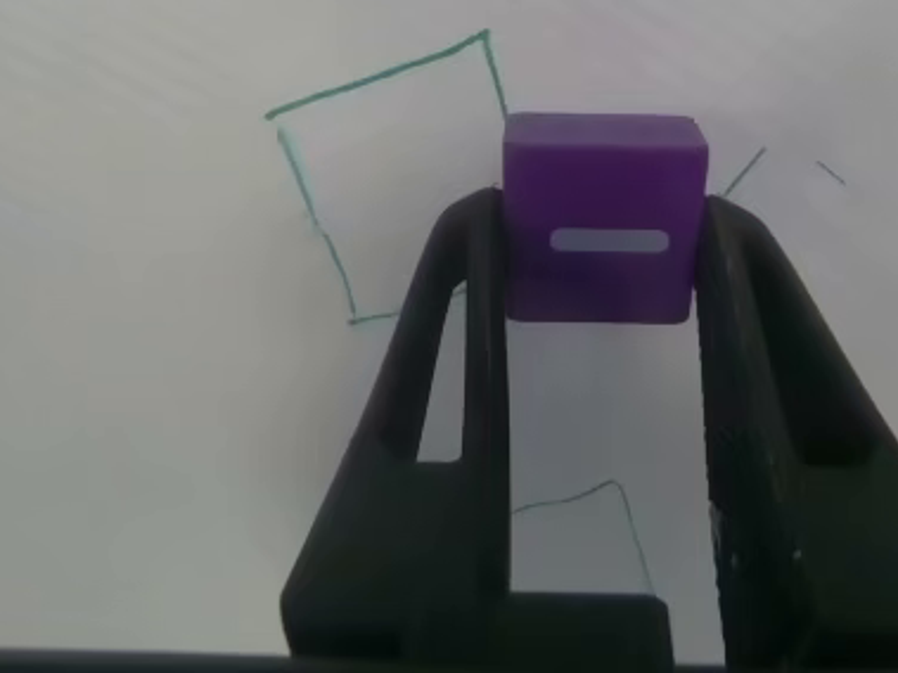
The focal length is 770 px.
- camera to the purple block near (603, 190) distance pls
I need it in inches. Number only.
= 4.3
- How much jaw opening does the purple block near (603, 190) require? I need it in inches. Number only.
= 1.1
